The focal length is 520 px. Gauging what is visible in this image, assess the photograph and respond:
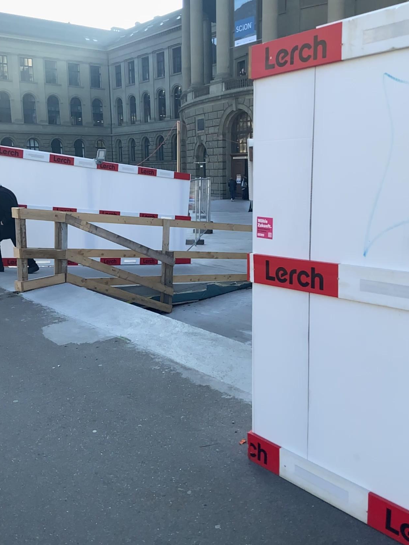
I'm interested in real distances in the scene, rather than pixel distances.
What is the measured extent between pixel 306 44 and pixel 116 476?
2.25 m

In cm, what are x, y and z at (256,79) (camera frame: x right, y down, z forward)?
(25, -92, 244)

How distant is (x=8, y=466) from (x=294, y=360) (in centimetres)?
162

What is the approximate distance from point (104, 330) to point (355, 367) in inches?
122

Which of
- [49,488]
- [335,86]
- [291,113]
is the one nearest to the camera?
[335,86]

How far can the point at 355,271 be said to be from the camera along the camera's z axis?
218cm

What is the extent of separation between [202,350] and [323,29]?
2.88 metres

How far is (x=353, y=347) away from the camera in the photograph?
226cm

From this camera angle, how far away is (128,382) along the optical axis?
3822mm

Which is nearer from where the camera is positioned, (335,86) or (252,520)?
(335,86)

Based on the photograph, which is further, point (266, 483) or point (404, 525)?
point (266, 483)

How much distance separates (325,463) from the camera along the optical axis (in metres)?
2.47

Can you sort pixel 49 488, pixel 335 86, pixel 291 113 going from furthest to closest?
pixel 49 488 → pixel 291 113 → pixel 335 86

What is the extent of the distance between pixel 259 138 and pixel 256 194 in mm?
273

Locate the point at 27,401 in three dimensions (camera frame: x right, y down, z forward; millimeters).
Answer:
(-1191, 871, 3528)

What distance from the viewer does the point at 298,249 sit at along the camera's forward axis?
2.43 meters

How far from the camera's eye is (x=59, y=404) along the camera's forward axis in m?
3.48

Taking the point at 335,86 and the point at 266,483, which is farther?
the point at 266,483

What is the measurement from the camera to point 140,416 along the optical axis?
3300 millimetres

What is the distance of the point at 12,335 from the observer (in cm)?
483

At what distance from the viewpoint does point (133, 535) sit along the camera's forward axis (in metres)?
2.27

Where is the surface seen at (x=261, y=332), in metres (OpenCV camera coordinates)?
(0.29, 0.31, 2.69)

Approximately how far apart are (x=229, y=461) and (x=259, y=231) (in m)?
1.23
